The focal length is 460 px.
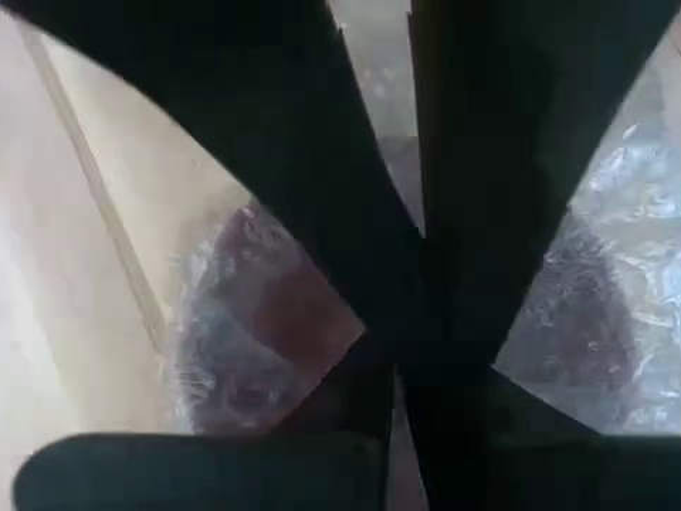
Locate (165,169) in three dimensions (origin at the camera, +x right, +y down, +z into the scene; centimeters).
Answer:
(-7.5, -3.7, 19.8)

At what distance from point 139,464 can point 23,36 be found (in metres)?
0.24

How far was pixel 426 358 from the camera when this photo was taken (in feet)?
0.27

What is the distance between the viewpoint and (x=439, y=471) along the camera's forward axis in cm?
7.6

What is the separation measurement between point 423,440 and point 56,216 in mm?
179

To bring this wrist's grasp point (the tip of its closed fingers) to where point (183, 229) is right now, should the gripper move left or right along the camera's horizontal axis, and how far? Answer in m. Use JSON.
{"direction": "left", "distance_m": 0.078}

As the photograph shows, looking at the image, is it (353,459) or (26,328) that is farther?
(26,328)

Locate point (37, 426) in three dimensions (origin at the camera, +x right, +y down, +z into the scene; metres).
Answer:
(-0.116, 0.066, 0.177)

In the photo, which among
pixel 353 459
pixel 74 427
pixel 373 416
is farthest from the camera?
pixel 74 427

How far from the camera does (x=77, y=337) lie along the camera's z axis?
0.18 metres

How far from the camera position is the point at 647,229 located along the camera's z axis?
0.18 m

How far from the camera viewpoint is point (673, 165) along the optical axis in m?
0.19

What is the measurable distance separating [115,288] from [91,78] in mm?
94

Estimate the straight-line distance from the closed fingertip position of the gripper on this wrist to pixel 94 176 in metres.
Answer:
0.15

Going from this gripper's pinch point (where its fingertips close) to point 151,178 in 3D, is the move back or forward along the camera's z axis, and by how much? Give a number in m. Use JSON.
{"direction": "forward", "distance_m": 0.088}

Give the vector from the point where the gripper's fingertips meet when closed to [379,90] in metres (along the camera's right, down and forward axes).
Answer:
(0.003, -0.086, 0.078)

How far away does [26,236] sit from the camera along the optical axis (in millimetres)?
190

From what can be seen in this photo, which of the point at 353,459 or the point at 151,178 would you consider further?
the point at 151,178

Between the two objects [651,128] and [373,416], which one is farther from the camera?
[651,128]

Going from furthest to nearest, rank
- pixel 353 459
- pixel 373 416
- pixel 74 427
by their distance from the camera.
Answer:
pixel 74 427 > pixel 373 416 > pixel 353 459

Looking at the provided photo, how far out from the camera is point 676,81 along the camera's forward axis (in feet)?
0.68

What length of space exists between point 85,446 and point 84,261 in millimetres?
177

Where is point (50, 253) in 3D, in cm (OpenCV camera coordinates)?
(-11.9, -0.1, 19.0)

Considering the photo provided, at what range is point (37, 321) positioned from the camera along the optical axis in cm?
18.5

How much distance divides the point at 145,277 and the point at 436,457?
0.15 metres

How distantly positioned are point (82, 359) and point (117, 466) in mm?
172

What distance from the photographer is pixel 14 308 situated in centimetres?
18.5
